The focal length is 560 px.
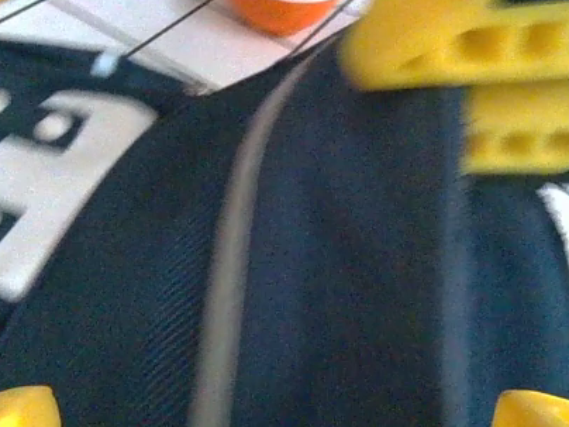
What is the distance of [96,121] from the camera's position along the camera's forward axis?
26.7 cm

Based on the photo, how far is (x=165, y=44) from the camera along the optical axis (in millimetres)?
473

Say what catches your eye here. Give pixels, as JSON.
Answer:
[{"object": "student bag", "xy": [354, 326]}]

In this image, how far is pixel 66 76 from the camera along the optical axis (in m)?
0.29

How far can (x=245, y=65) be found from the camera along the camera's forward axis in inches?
18.84

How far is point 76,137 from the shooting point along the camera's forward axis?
0.26 m

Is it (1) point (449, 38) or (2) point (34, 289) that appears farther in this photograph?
(2) point (34, 289)

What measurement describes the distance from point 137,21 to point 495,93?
1.358 feet

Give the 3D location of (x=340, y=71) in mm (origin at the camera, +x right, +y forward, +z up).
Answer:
(15, 151, 38)

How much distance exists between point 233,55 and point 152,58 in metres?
0.07

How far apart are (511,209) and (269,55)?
1.126 ft

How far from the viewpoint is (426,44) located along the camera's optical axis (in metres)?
0.12

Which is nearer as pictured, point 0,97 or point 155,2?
point 0,97

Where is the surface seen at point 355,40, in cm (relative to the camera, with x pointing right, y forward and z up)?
(1.7, 13.5, 4.2)

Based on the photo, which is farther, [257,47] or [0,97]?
[257,47]

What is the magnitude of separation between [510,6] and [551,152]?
50 mm

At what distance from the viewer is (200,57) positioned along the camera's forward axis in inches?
18.61

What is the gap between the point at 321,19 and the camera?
1.669 ft
